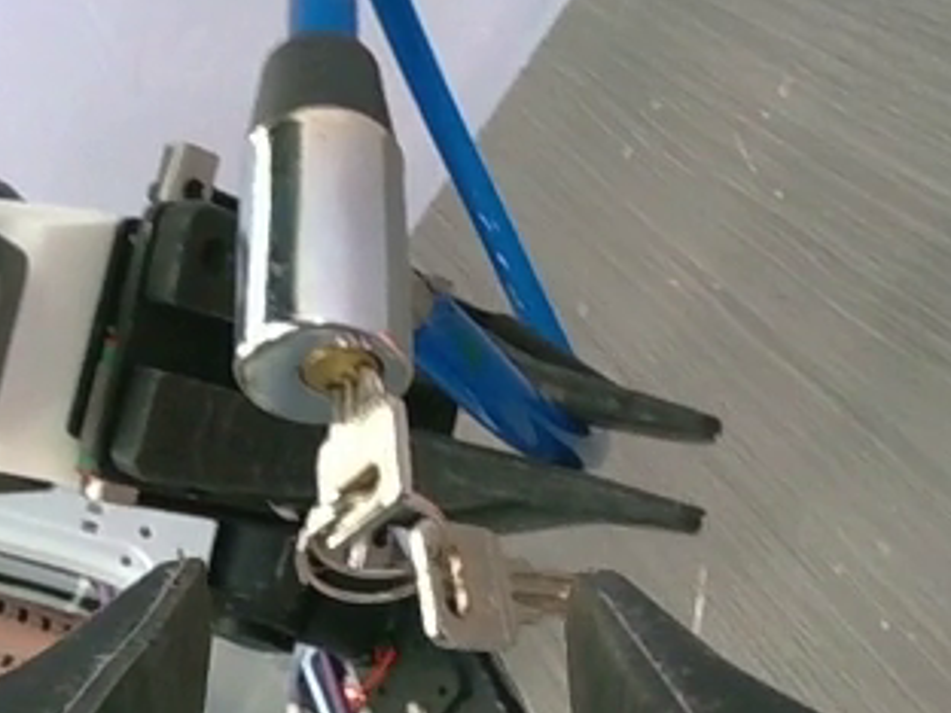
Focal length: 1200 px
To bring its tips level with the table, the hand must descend 0.364 meters.
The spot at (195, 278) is 0.360 meters above the table.
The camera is 0.451 meters above the table.
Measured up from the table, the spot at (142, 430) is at 0.359 meters.
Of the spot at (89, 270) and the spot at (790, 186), the spot at (790, 186) is lower.
